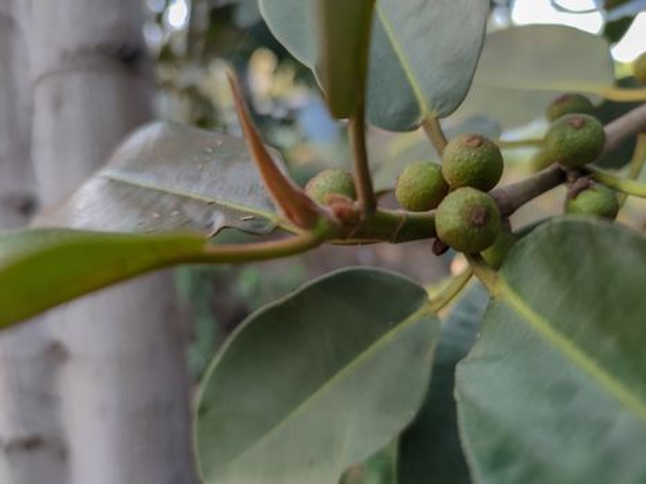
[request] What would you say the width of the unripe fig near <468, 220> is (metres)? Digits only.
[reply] 0.010
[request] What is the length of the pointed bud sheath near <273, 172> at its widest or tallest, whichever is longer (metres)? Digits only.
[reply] 0.025
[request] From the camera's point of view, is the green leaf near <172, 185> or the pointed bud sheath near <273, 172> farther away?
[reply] green leaf
